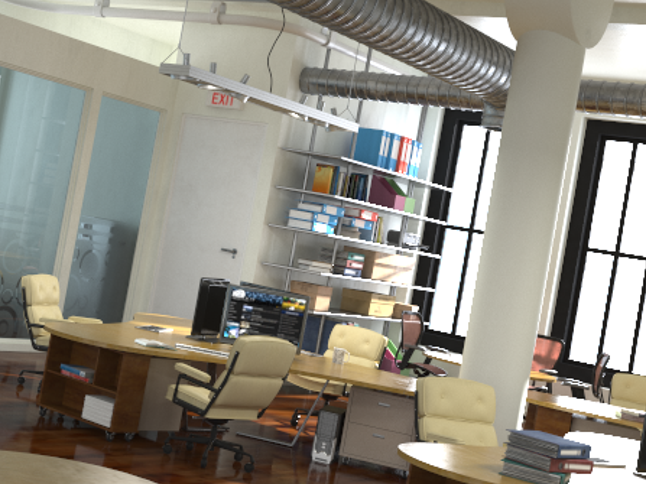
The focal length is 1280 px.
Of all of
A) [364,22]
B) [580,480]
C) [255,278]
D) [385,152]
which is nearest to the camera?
[580,480]

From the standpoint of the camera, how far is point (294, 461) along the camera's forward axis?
1059cm

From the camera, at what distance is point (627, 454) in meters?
9.29

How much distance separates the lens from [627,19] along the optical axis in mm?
12623

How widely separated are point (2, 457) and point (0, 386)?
656cm

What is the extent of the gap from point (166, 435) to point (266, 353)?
5.04 feet

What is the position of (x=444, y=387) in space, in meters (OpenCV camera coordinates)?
(0.79, 0.98, 9.12)

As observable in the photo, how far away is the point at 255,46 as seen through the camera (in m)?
15.2

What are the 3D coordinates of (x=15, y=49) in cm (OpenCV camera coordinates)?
(-318, -200, 1300)

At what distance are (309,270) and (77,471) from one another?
1003 cm

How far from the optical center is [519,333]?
10.4 meters

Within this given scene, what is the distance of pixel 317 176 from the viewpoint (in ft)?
49.8

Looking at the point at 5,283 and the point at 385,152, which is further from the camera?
the point at 385,152

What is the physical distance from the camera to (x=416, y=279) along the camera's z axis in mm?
18217

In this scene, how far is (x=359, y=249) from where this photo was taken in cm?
1634

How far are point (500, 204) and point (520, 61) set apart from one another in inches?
45.0

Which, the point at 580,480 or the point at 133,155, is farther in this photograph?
the point at 133,155

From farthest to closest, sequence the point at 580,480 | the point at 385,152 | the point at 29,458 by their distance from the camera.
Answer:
the point at 385,152
the point at 580,480
the point at 29,458

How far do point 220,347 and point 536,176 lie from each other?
293 cm

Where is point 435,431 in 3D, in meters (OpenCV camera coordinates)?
(0.72, 1.26, 8.99)

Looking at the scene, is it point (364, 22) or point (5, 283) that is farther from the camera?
point (5, 283)

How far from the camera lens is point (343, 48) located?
1525 centimetres

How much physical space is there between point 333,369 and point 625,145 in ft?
44.1
